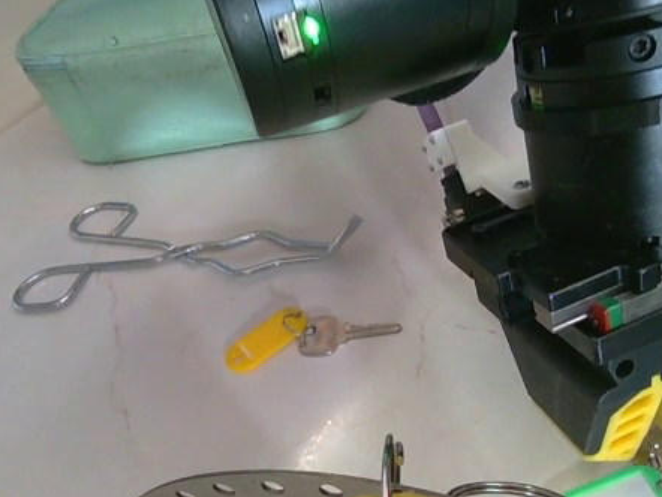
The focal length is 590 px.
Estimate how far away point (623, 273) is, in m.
0.148
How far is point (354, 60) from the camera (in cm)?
11.2
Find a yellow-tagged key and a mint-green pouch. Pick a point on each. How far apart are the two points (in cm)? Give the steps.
Yellow-tagged key: at (283, 328), depth ≈ 31.4 cm
Mint-green pouch: at (125, 59), depth ≈ 40.8 cm
Difference in the image plane ≈ 22.5 cm
Depth difference = 40.8 − 31.4 = 9.4 cm
Total distance = √(difference in the image plane² + depth difference²) = √(22.5² + 9.4²) = 24.4 cm
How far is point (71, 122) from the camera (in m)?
0.446
